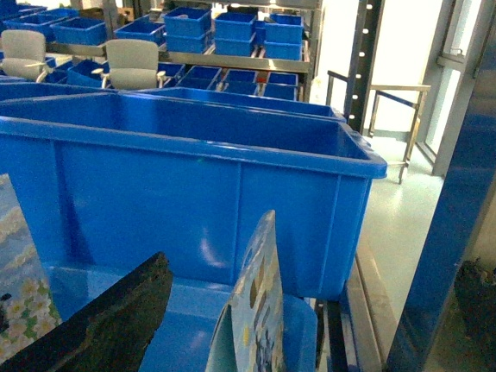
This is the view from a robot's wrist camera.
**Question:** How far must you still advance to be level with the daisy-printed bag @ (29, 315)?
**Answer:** Around 12 centimetres forward.

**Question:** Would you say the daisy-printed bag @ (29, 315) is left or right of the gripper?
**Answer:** Left, as far as I can tell.

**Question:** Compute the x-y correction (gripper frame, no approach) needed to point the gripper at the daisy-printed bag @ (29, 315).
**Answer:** Move the gripper 23 centimetres left and 18 centimetres down.

